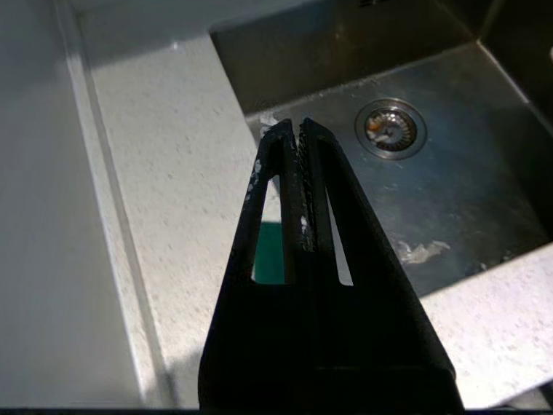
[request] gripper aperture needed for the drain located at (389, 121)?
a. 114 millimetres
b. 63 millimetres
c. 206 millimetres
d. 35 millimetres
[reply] a
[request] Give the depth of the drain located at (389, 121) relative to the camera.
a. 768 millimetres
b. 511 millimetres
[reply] a
